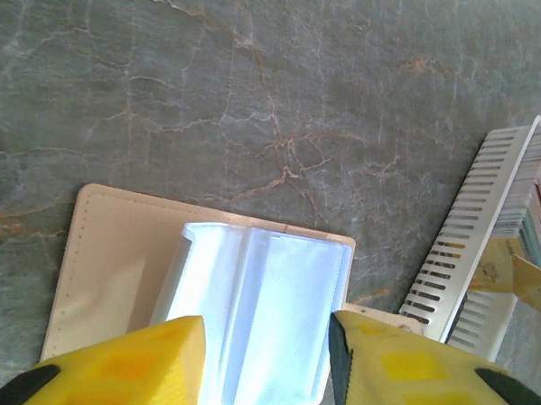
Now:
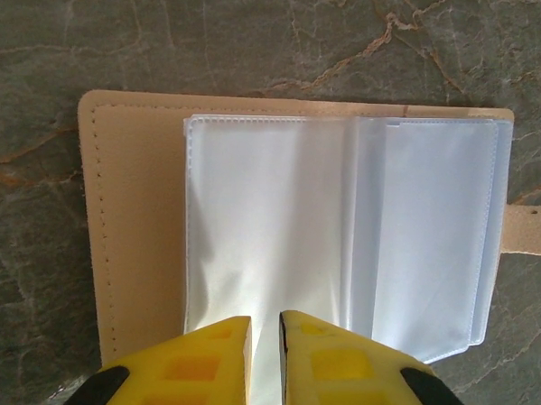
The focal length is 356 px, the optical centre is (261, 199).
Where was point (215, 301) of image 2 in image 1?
hidden
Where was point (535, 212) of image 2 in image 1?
[363, 311]
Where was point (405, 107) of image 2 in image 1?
[286, 226]
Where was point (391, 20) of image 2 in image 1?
[286, 170]
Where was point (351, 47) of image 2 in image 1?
[258, 182]
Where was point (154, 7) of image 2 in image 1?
[142, 139]
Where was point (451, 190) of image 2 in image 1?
[308, 286]
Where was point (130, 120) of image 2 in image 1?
[108, 204]
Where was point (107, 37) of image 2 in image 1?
[108, 151]
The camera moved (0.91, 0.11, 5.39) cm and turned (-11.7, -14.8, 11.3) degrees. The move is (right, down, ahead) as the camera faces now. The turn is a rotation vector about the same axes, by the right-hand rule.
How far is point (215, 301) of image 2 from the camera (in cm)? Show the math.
Match in image 1: hidden, so can't triangulate
Depth by eye ~ 10.1 cm
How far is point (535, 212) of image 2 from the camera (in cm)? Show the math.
Match in image 1: (363, 311)
Lens distortion: small
With the camera's turn undone = (363, 311) rotated by (11.7, 14.8, -11.3) degrees = (482, 211)
Shift in x = 482 - 535 = -53 px
Pixels from centre = 482 - 261 = 221 px
Depth = (focal length * move right - pixels from centre * move ahead) / shift = (356 * 0.91 - 221 * 5.39) / (-53) = (323.96 - 1191.19) / (-53) = -867.23 / (-53) = 16.4 cm
